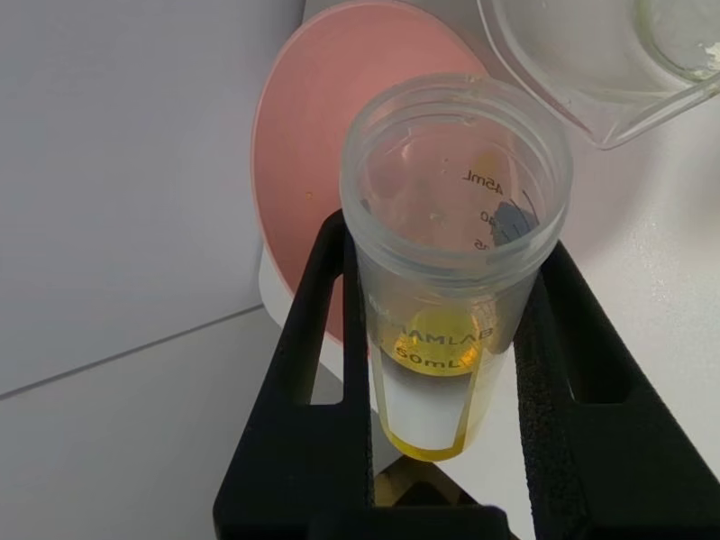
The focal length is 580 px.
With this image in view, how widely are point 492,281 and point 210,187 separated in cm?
29.5

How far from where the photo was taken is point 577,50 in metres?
0.237

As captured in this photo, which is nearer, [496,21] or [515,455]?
[496,21]

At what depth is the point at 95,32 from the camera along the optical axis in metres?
0.265

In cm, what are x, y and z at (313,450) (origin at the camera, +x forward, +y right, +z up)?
(7.5, -0.6, -2.3)

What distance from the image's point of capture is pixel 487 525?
0.063 m

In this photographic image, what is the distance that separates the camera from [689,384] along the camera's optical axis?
242 millimetres

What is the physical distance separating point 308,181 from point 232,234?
11.6 cm

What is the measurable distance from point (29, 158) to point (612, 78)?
26.3 cm

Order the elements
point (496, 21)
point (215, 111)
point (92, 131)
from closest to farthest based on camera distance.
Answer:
point (496, 21) < point (92, 131) < point (215, 111)

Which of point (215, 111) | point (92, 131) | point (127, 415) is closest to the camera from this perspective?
point (92, 131)

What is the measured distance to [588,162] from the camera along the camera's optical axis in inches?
9.73

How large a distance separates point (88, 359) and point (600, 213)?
0.305 m

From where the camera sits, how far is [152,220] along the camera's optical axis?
0.343 meters

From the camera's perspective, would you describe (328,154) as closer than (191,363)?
Yes

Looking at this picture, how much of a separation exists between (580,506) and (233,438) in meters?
0.500

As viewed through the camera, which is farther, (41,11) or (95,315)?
(95,315)

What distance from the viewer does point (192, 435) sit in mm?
483

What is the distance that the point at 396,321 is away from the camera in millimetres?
107

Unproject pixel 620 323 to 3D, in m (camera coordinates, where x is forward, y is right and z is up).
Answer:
(0.255, 0.117, -0.024)

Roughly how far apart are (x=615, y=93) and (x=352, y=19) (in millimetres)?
110

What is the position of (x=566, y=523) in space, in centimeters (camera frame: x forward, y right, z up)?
(7.2, 2.6, -3.1)

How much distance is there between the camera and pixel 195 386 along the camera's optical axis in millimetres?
452
